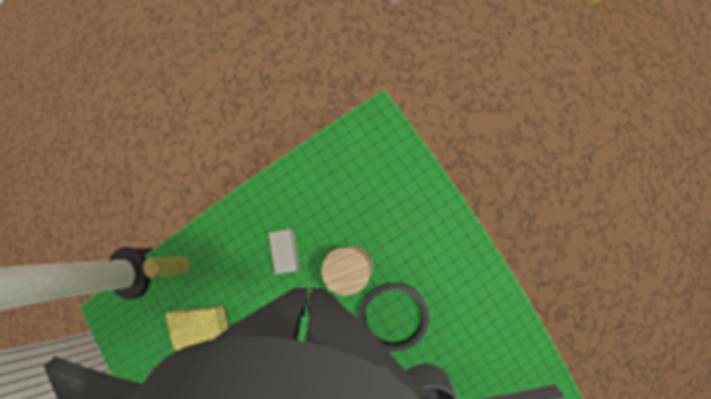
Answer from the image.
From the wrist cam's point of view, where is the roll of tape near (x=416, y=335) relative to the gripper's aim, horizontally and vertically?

You point straight at the roll of tape after moving 111 mm to the right and 194 mm down.

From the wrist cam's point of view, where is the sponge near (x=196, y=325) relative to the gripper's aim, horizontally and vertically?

You point straight at the sponge near (x=196, y=325) after moving 192 mm to the left and 205 mm down.

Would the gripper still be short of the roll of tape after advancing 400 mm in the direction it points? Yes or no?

No.

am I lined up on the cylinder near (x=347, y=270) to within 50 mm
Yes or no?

No.

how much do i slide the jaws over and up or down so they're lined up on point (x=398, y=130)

To face point (x=398, y=130) head-on, the hand should translate 95 mm to the right and 66 mm up.

